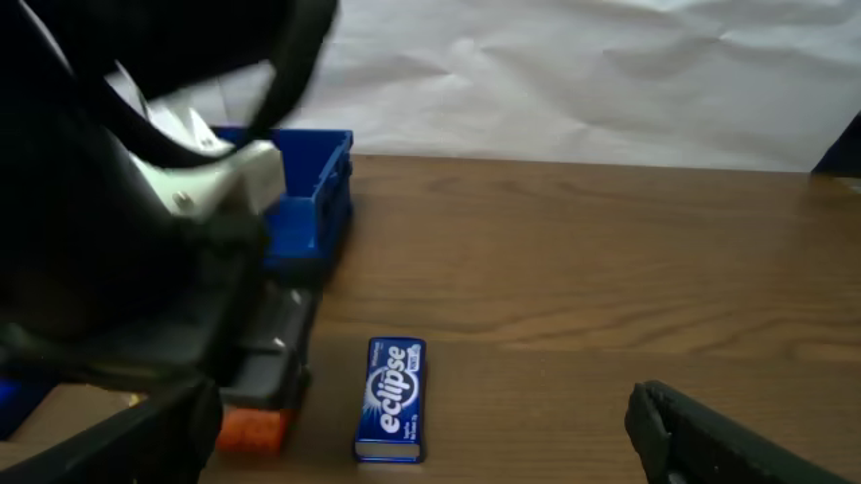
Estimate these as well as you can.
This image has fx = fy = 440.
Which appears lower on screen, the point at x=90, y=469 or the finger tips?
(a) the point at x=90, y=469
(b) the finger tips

(a)

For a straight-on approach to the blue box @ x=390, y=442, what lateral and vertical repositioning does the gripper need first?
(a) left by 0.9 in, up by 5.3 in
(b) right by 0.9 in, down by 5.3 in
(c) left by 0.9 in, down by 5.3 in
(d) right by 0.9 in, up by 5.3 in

(c)

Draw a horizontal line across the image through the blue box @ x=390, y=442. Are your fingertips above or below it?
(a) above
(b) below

(a)

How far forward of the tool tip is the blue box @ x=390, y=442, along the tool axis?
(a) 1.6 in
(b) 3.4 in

(b)

